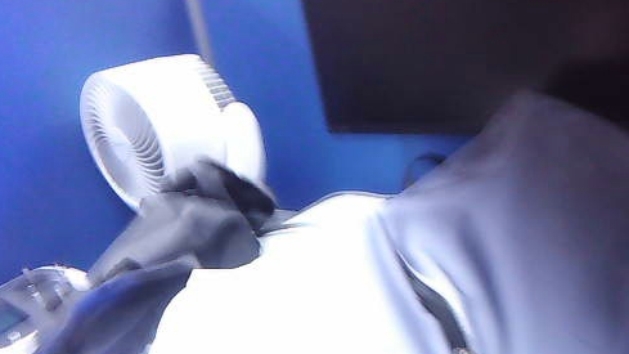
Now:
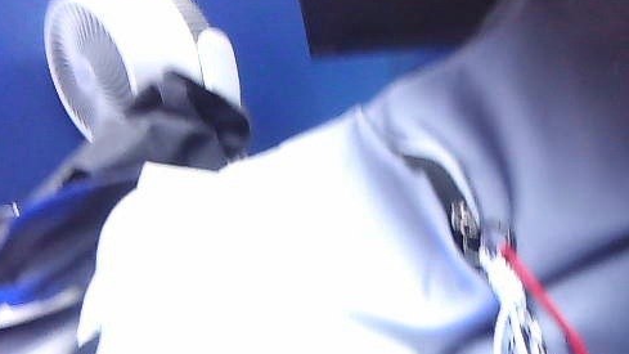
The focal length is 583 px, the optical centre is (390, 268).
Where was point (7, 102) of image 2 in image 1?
[48, 167]
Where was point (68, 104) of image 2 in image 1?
[105, 168]
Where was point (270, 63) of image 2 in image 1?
[289, 122]
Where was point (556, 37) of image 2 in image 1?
[542, 188]
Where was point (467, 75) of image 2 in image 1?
[468, 215]
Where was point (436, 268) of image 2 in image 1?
out of view
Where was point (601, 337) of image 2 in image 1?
out of view
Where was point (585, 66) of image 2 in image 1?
[565, 223]
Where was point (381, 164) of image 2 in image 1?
[397, 294]
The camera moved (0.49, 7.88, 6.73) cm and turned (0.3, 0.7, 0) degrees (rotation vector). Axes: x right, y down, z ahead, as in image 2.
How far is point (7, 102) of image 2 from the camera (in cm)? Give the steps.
Same point in image 1: (48, 167)
Lens distortion: small
Corrected for the turn = (48, 167) rotated by (-0.3, -0.7, 0) degrees = (39, 169)
Shift in y = 169 − 102 = 67 px
Pixels from centre = 169 − 268 = -99 px
Depth = (focal length × move down − pixels from centre × move ahead) ÷ shift = (583 × 7.88 − (-99) × 6.73) ÷ 67 = (4594.04 − (-666.27)) ÷ 67 = 5260.31 ÷ 67 = 78.5 cm
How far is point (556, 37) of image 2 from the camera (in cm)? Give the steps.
Same point in image 1: (542, 188)
Lens distortion: small
Corrected for the turn = (542, 188) rotated by (-0.3, -0.7, 0) degrees = (534, 191)
Shift in y = 191 − 37 = 154 px
Pixels from centre = 191 − 268 = -77 px
Depth = (focal length × move down − pixels from centre × move ahead) ÷ shift = (583 × 7.88 − (-77) × 6.73) ÷ 154 = (4594.04 − (-518.21)) ÷ 154 = 5112.25 ÷ 154 = 33.2 cm
